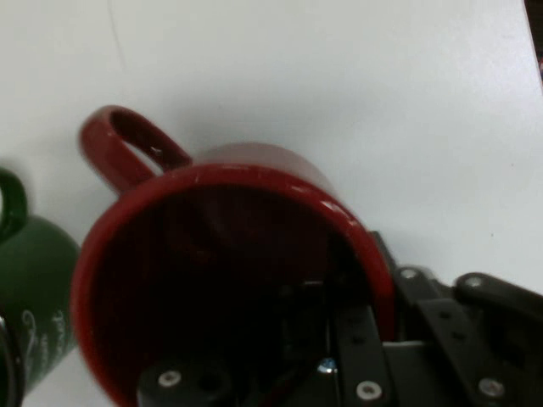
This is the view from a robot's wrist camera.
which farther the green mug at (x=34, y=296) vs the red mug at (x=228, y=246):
The red mug.
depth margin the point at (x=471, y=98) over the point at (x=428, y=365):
4.2 in.
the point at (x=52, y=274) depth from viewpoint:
8.2 in.
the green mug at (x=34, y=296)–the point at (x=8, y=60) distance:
4.3 in.
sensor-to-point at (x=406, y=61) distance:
8.6 in.
